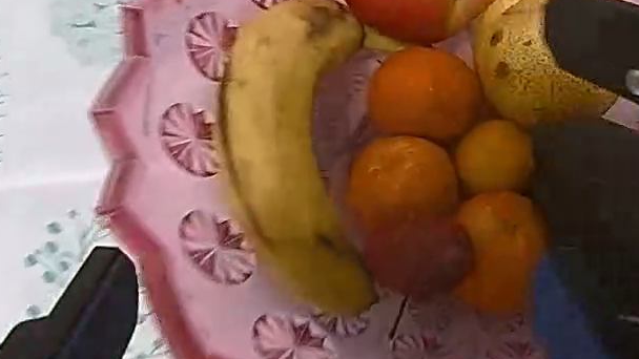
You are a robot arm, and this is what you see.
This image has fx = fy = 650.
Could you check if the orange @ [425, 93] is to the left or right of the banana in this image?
Right.
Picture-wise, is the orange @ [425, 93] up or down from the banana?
Up.
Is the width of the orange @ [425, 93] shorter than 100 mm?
Yes.
